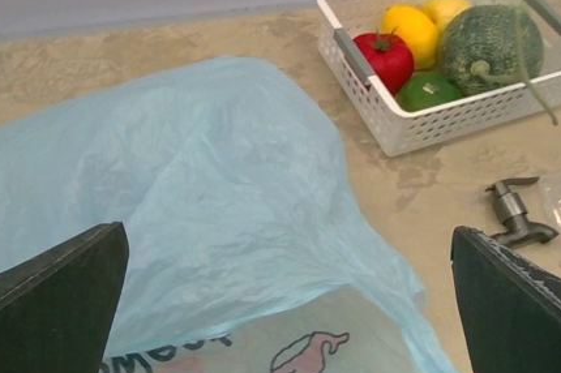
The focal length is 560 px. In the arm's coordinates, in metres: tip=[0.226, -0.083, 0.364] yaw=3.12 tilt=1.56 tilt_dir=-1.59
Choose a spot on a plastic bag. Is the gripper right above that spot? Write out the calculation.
Plastic bag: pixel (272, 300)
Going straight down, the gripper lands: below the picture
Error right in the picture ≈ 0.006 m
Error up in the picture ≈ 0.070 m
Picture right, in the arm's axes = (cos(yaw), sin(yaw)) = (cos(3.12), sin(3.12)) = (-1.000, 0.022)
Picture up, in the arm's axes = (-sin(yaw), cos(yaw)) = (-0.022, -1.000)
Move = error right × picture right + error up × picture up = 0.006 × (-1.000, 0.022) + 0.070 × (-0.022, -1.000) = (-0.008, -0.070) m
Target = tip + move = (0.226, -0.083) + (-0.008, -0.070) = (0.218, -0.153) m
Distance to move = √((-0.008)² + (-0.070)²) = 0.070 m
Lined up (within 0.02 m)? 0.070 ≥ 0.02, so no
